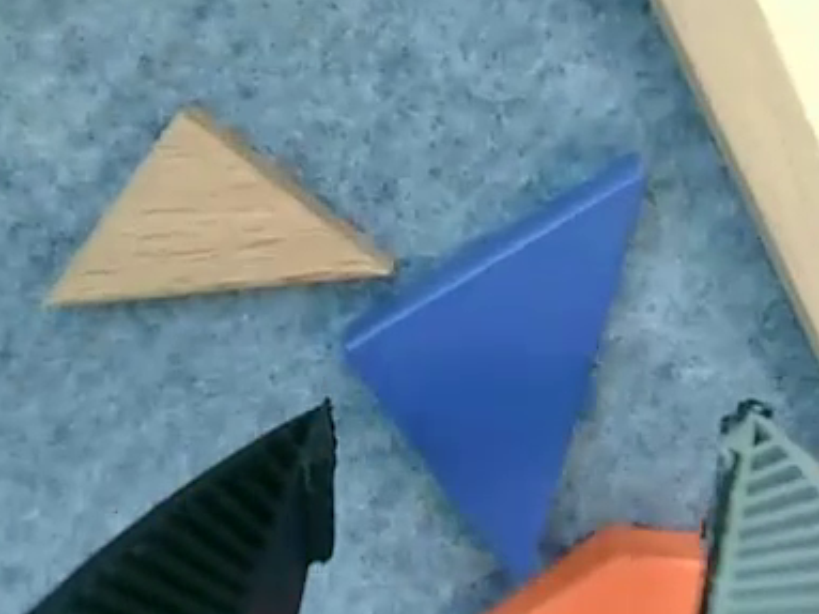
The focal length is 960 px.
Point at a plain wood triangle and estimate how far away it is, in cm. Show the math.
Pixel: (208, 219)
Edge pixels: (205, 116), (221, 289)
Size in the image = √((221 - 205)² + (289 - 116)²) = 174 px
True size ≈ 2.3 cm
Depth = focal length · true size / size in the image = 960 · 2.3 / 174 = 12.7 cm
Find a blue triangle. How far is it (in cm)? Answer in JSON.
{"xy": [480, 358], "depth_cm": 13.1}
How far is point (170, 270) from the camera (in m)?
0.128
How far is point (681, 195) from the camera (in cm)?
13.0
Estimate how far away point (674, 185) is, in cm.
13.0
